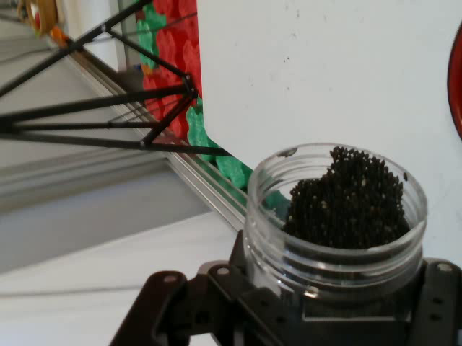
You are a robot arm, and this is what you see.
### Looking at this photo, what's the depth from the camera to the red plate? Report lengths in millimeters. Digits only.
304

